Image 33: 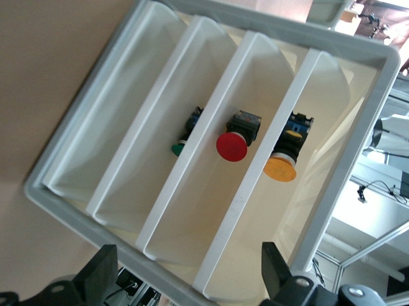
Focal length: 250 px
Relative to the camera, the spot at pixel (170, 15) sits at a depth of 29.6 centimeters.
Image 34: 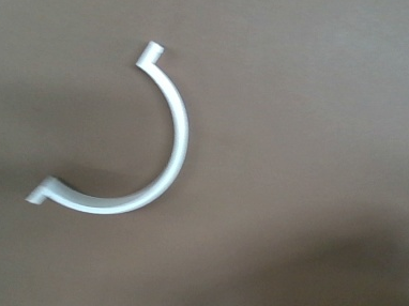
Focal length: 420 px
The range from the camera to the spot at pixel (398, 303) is 46.5 centimeters.
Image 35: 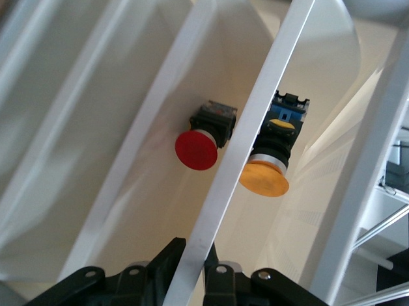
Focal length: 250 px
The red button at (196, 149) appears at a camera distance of 21.5 centimeters.
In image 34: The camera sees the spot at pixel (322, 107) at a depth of 41.1 centimeters.
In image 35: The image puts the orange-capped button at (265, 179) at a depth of 19.3 centimeters.
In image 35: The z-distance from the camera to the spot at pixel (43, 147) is 17.6 centimeters.
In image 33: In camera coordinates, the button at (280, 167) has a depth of 25.8 centimeters.
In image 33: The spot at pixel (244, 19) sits 25.1 centimeters from the camera.
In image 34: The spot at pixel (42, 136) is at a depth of 40.6 centimeters.
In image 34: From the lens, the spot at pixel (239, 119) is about 41.1 centimeters away.
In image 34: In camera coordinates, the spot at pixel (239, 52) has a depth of 39.6 centimeters.
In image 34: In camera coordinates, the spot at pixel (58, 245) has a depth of 43.3 centimeters.
